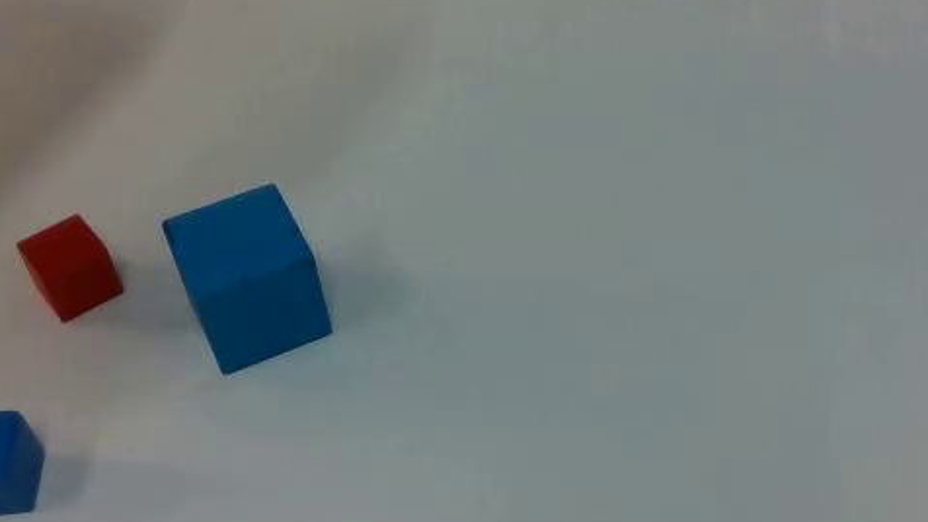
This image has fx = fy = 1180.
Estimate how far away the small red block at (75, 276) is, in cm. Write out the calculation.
Actual span ≈ 3.8 cm
Opposite edges: (50, 226), (90, 306)
Apparent span = √((90 − 50)² + (306 − 226)²) = 89 px
Distance = focal length × actual span / apparent span = 1180 × 3.8 / 89 = 50.4 cm
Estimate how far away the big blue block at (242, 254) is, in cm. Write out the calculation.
Actual span ≈ 6.6 cm
Opposite edges: (221, 200), (280, 351)
Apparent span = √((280 − 221)² + (351 − 200)²) = 162 px
Distance = focal length × actual span / apparent span = 1180 × 6.6 / 162 = 48.1 cm
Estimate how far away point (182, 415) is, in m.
0.480
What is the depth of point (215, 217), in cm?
48.4
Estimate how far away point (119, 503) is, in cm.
45.5
